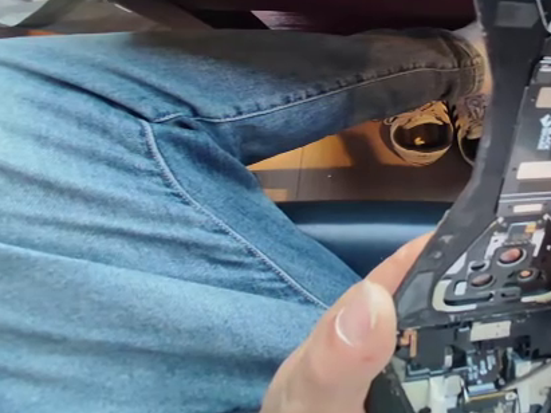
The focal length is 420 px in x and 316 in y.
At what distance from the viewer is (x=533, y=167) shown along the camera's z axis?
0.097 metres

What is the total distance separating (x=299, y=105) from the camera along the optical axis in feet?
1.019

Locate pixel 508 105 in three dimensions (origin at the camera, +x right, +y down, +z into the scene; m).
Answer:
(0.052, -0.028, 0.084)

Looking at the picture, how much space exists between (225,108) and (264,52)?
6.6 cm

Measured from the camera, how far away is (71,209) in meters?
0.254

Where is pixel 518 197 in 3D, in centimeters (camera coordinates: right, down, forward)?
(6.3, 0.0, 10.5)

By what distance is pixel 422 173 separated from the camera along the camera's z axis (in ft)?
2.465

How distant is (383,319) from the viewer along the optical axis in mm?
126

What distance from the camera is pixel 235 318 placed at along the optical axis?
255mm

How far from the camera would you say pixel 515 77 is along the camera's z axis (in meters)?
0.078

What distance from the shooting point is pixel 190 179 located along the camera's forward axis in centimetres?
28.0

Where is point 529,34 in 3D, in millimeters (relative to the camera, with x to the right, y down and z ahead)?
(51, -45, 70)

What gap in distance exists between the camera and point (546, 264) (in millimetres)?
125
